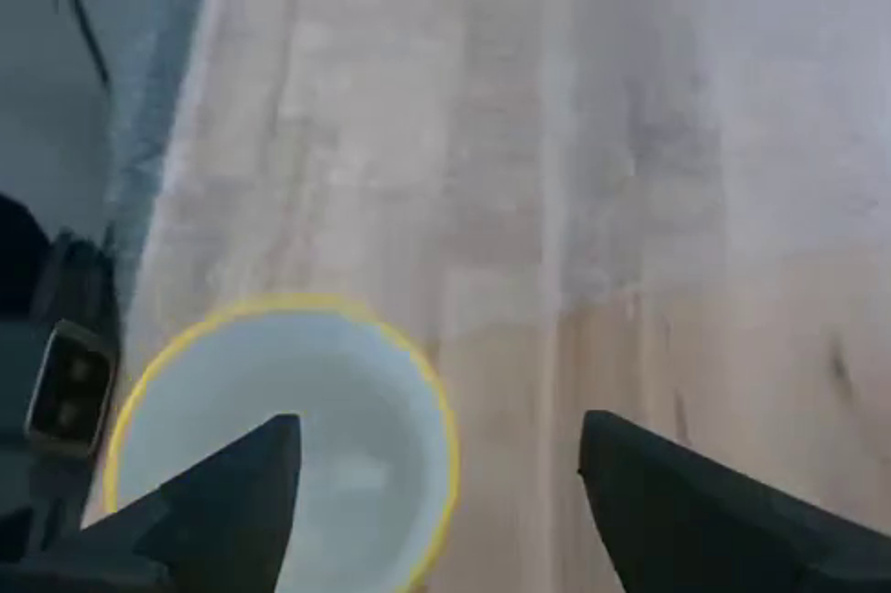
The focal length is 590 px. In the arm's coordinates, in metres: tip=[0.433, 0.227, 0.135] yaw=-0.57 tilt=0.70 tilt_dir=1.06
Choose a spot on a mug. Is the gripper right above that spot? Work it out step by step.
Mug: at (372, 412)
Where the gripper would land: (433, 456)
Offset right in the picture ≈ -0.015 m
Offset up in the picture ≈ 0.012 m
Picture right, in the arm's axes = (cos(yaw), sin(yaw)) = (cos(-0.57), sin(-0.57)) = (0.842, -0.540)
Picture up, in the arm's axes = (-sin(yaw), cos(yaw)) = (0.540, 0.842)
Move = offset right × picture right + offset up × picture up = -0.015 × (0.842, -0.540) + 0.012 × (0.540, 0.842) = (-0.006, 0.018) m
New position = tip + move = (0.433, 0.227) + (-0.006, 0.018) = (0.427, 0.245) m
Length of the move = √((-0.006)² + 0.018²) = 0.019 m
Lined up (within 0.02 m)? 0.019 < 0.02, so yes
